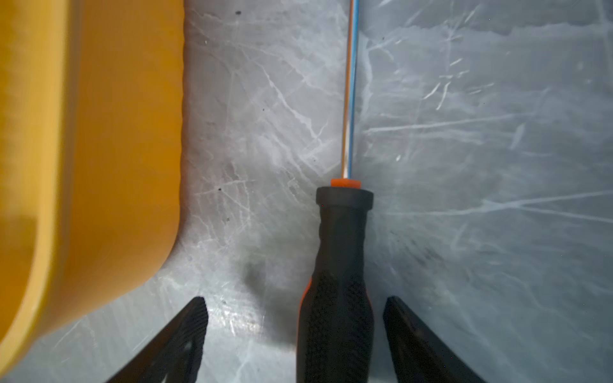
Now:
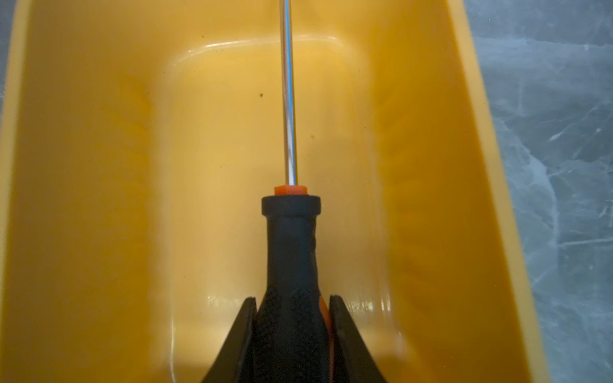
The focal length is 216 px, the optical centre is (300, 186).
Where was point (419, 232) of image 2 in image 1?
[155, 91]
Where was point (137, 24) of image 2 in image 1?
out of view
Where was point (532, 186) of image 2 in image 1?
[346, 63]
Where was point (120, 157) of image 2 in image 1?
out of view
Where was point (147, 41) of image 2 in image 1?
out of view
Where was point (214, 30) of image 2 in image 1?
out of view
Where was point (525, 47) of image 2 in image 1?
out of view
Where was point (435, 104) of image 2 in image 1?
out of view
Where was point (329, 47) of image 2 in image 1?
out of view
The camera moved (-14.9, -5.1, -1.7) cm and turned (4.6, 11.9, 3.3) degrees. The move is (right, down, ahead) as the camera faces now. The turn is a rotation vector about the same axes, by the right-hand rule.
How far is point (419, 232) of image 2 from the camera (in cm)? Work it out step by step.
In image 1: (155, 91)
Lens distortion: small
With the camera's turn undone = (155, 91) rotated by (-4.6, -11.9, -3.3) degrees = (79, 107)
Shift in x = 79 - 419 = -340 px
Pixels from centre = 79 - 300 = -221 px
Depth = (focal length × move right - pixels from centre × move ahead) / shift = (216 × (-14.9) - (-221) × (-1.7)) / (-340) = (-3218.4 - 375.7) / (-340) = -3594.1 / (-340) = 10.6 cm
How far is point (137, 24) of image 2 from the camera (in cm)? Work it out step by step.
In image 1: out of view, so can't triangulate
Estimated depth ≈ 11.4 cm
